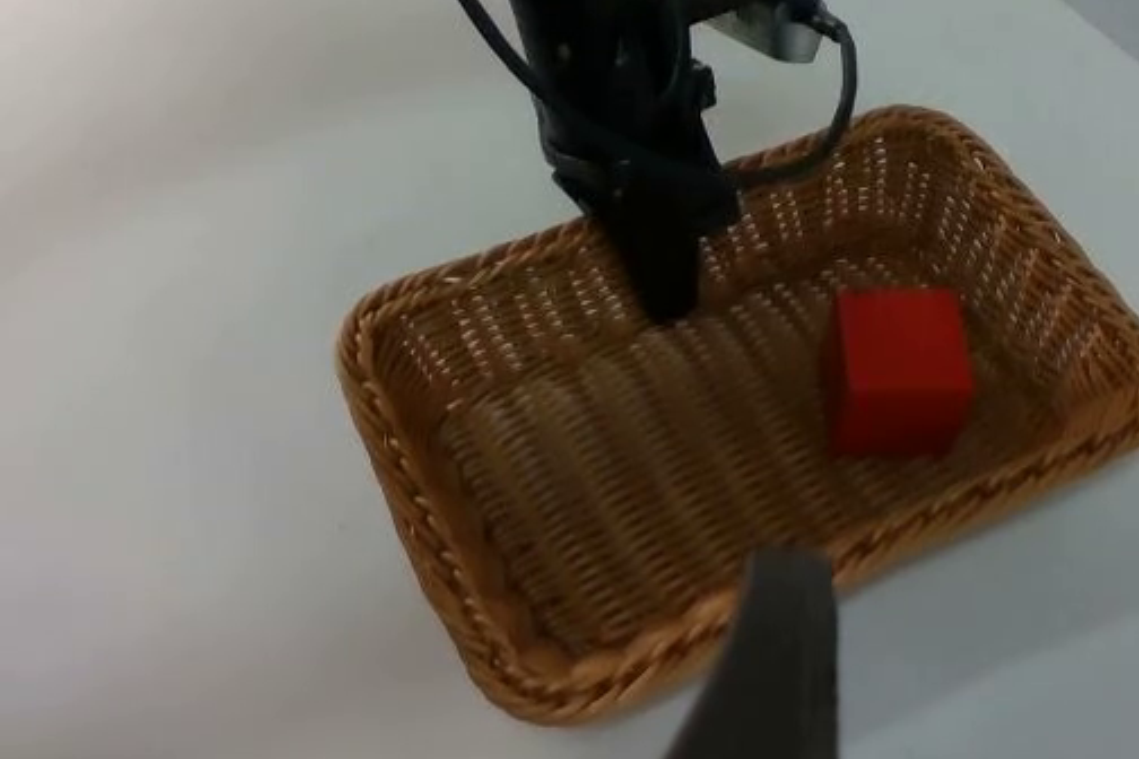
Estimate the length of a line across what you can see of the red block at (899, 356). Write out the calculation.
True span: about 6.9 cm
Edges: (899, 290), (899, 455)
Apparent span = 455 - 290 = 165 px
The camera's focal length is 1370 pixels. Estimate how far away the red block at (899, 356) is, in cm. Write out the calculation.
Depth = focal length * true span / apparent span = 1370 * 6.9 / 165 = 57.3 cm
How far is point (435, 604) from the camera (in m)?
0.47
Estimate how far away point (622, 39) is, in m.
0.49
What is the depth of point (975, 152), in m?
0.64
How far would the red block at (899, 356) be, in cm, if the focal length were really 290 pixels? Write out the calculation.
Depth = focal length * true span / apparent span = 290 * 6.9 / 165 = 12.1 cm
